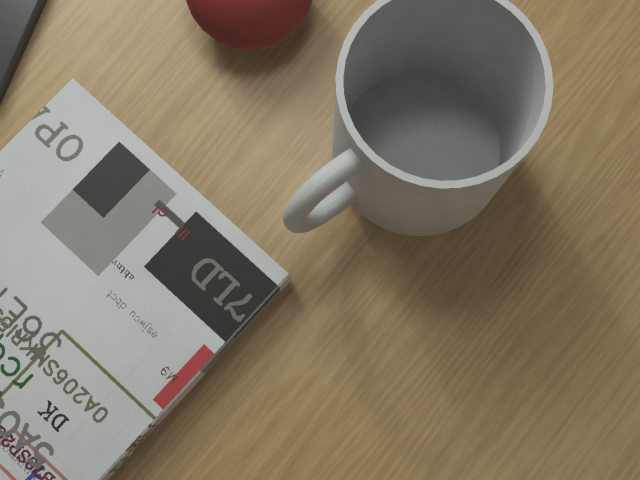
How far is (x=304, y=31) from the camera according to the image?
0.52 m

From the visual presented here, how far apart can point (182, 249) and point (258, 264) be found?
0.117ft

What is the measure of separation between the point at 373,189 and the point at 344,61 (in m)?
0.06

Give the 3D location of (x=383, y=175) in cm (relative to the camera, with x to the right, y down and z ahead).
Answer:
(2.5, -2.5, 40.6)

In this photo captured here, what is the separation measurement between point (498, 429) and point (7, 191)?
25.4cm

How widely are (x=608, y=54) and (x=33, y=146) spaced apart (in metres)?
0.28

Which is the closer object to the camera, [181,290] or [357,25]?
[357,25]

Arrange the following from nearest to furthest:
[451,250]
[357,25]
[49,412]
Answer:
[357,25] → [49,412] → [451,250]

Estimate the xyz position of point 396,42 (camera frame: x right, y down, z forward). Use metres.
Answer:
(0.034, -0.088, 0.463)

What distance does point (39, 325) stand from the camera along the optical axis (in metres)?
0.47

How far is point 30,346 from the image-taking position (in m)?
0.47

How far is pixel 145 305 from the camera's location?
0.48m

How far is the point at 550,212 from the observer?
19.83 inches

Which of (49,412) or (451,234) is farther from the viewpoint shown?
(451,234)

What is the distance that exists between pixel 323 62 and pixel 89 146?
0.398ft

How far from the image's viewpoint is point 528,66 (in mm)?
425

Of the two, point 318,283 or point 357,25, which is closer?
point 357,25

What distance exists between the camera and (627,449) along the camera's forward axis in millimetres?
485

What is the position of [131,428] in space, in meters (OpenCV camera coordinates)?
(-0.084, 0.084, 0.467)

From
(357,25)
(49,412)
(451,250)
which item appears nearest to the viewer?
(357,25)

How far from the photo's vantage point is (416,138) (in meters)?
0.51

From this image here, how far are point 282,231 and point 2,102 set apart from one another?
0.15 meters

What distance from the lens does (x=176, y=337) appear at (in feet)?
1.55
